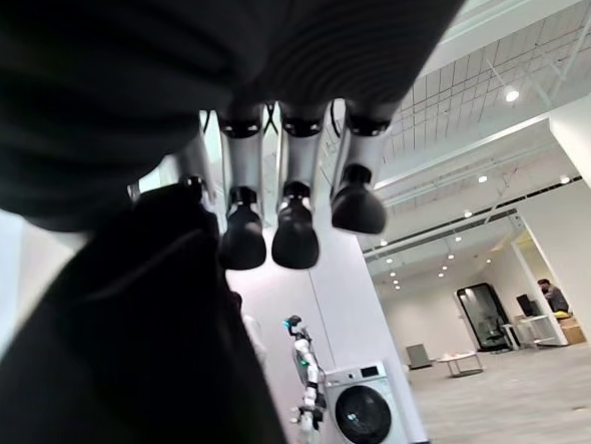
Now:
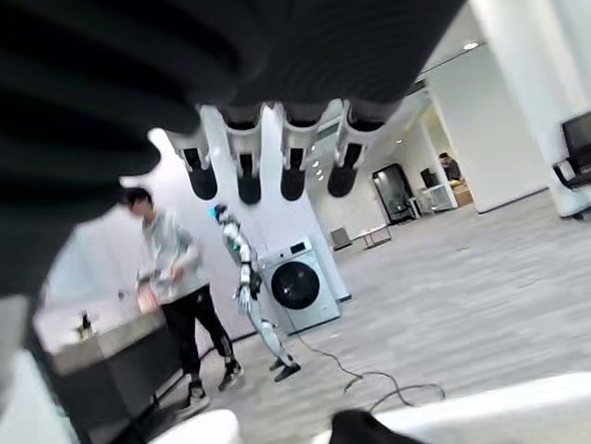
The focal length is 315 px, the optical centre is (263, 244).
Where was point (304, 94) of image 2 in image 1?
on the gripper
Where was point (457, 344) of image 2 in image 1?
out of view
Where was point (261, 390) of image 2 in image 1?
out of view
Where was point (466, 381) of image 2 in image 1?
out of view
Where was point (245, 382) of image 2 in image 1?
out of view
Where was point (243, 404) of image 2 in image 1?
out of view
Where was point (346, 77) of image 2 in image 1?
on the gripper
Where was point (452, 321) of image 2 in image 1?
out of view
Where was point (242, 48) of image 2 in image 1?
on the gripper
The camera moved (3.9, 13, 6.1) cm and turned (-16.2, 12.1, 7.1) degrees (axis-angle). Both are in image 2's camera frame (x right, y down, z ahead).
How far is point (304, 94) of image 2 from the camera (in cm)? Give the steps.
Same point in image 1: it moves with the camera, so can't triangulate
Depth by eye: about 7.9 cm
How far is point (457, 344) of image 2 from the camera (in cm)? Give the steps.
Same point in image 1: out of view, so can't triangulate
Depth by eye: about 146.6 cm
